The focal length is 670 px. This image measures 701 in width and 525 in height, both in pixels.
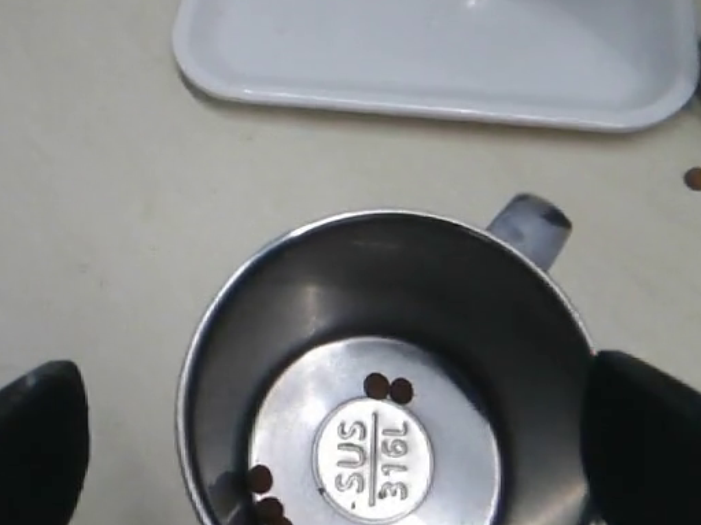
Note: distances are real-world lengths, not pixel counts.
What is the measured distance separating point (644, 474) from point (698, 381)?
126 mm

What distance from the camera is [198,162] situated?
0.804ft

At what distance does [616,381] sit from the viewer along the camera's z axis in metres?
0.112

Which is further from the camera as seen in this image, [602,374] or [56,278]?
[56,278]

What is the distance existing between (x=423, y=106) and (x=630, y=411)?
16.3 cm

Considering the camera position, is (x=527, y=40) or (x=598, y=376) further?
(x=527, y=40)

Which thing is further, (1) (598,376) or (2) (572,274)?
(2) (572,274)

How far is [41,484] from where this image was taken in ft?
0.329

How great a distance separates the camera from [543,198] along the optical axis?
24.0 centimetres

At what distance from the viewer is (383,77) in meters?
0.262

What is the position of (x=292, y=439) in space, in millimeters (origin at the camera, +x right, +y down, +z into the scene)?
(-16, 48, 185)

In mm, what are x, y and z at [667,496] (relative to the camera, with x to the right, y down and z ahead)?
(44, 33, 98)

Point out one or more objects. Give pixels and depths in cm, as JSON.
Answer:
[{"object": "pellet", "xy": [696, 178], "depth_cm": 24.2}]

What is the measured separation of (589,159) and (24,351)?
203 millimetres

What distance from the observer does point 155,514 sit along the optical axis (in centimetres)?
19.3

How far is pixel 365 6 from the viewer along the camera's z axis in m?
0.279

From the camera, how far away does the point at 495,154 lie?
9.76 inches

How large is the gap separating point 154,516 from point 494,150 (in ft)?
0.546
